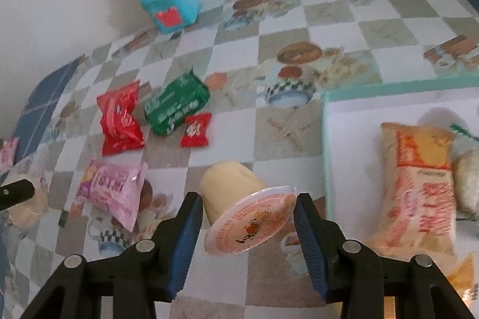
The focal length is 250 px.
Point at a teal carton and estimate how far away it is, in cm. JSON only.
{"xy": [171, 5], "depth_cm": 36.6}
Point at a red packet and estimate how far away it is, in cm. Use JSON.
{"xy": [120, 126], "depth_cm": 26.6}
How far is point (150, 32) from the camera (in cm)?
45.0
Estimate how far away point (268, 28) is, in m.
0.327
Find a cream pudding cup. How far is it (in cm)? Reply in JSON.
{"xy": [237, 196], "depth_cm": 10.2}
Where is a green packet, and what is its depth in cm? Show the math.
Position in the image: (177, 102)
Edges: (148, 124), (203, 82)
Size in the image = sqrt((203 - 148)^2 + (124 - 82)^2) = 69 px
Actual size: about 7.6 cm
Distance from the camera = focal length * actual size / size in the image = 250 * 7.6 / 69 = 27.5 cm
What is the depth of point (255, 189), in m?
0.103
